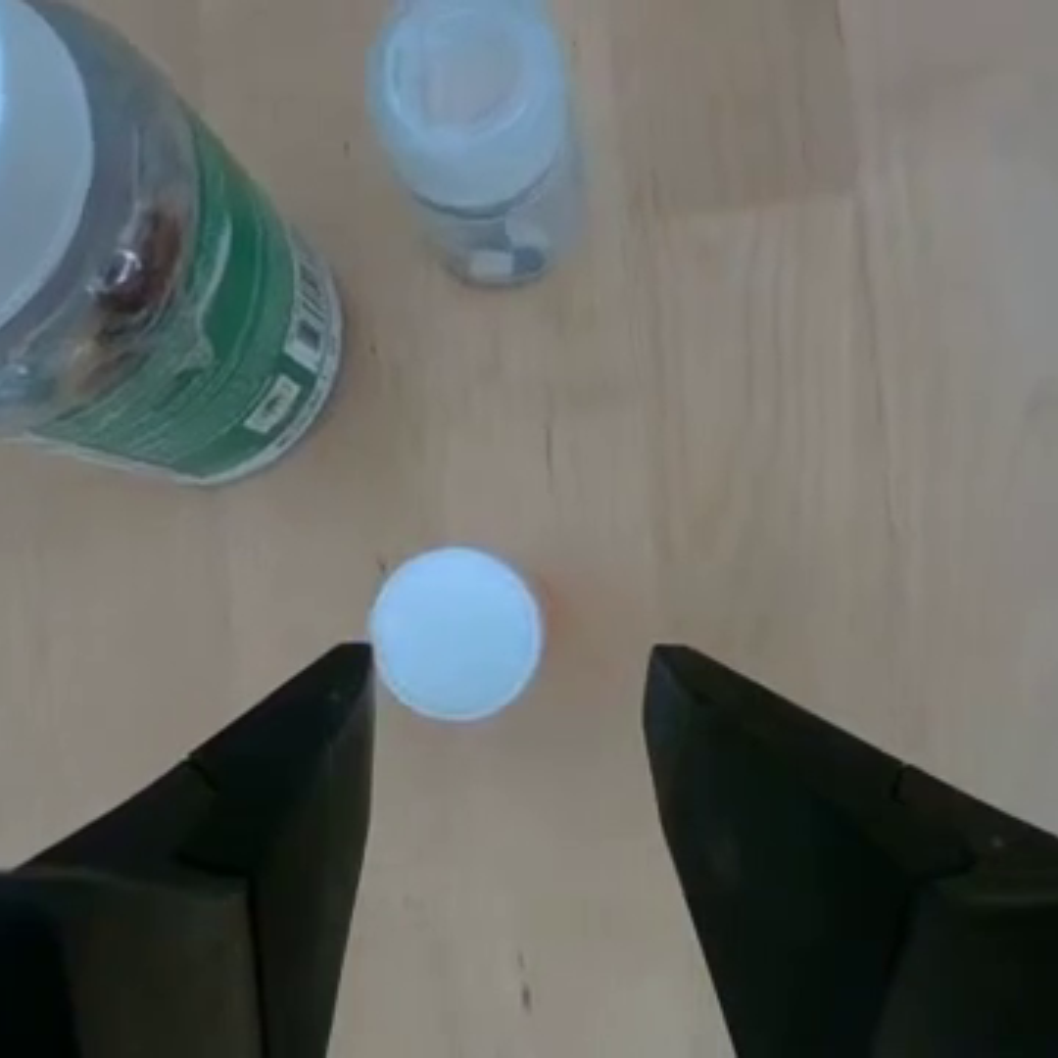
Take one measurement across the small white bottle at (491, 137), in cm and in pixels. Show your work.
True span ≈ 3.1 cm
Endpoints: (387, 152), (571, 127)
Apparent span = √((571 − 387)² + (152 − 127)²) = 186 px
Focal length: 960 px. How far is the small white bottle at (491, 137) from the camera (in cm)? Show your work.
Distance = focal length × true span / apparent span = 960 × 3.1 / 186 = 16.0 cm
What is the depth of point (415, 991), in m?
0.202
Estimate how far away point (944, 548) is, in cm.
19.0
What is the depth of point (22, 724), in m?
0.221
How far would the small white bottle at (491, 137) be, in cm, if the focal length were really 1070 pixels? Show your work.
Distance = focal length × true span / apparent span = 1070 × 3.1 / 186 = 17.8 cm
